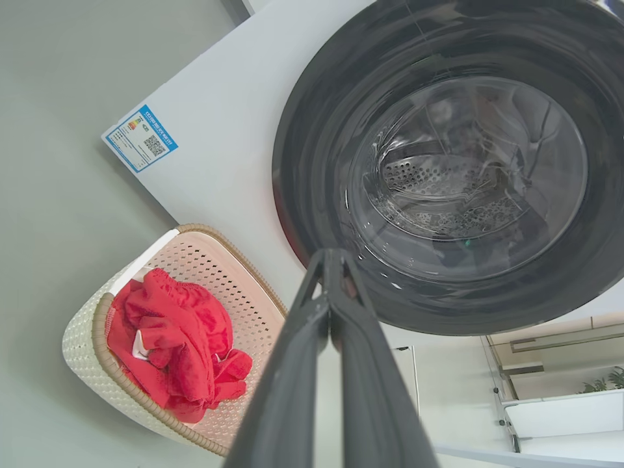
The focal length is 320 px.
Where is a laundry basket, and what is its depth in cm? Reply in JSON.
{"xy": [192, 252], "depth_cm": 47.6}
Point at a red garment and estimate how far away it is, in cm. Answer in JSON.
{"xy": [194, 371], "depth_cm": 39.9}
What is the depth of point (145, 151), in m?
0.489
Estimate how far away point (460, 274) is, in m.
0.514
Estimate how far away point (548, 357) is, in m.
3.914
